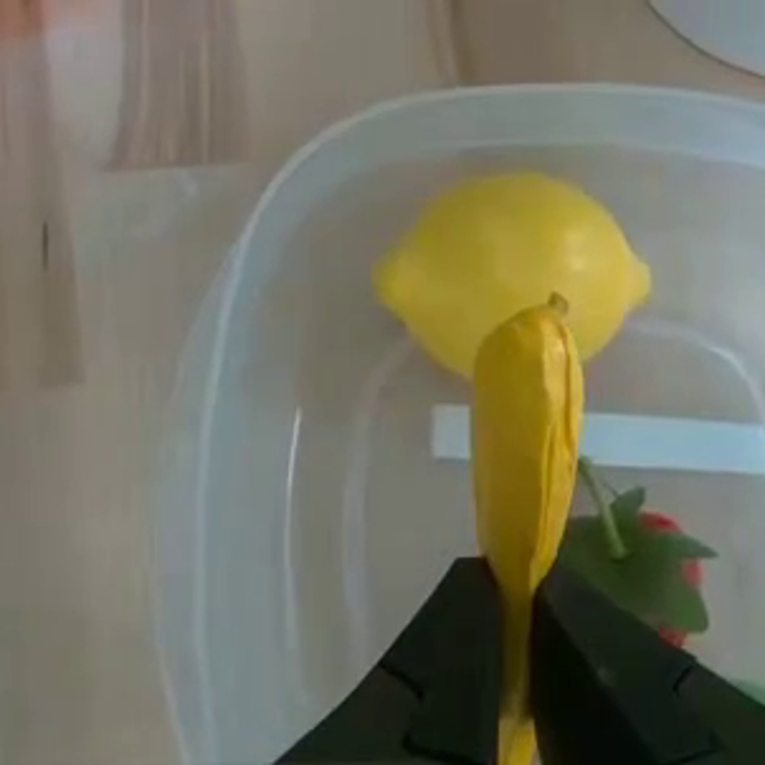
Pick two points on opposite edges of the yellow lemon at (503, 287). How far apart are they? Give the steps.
Actual size ≈ 4.4 cm
Edge pixels: (433, 357), (593, 198)
Size in pixels = √((593 − 433)² + (357 − 198)²) = 226 px
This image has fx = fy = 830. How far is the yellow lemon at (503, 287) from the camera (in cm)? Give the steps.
Depth = focal length × actual size ÷ size in pixels = 830 × 4.4 ÷ 226 = 16.2 cm
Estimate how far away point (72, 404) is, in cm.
17.8
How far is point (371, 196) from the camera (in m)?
0.160
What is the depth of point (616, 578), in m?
0.181
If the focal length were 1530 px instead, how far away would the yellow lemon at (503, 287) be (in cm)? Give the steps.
Depth = focal length × actual size ÷ size in pixels = 1530 × 4.4 ÷ 226 = 29.8 cm
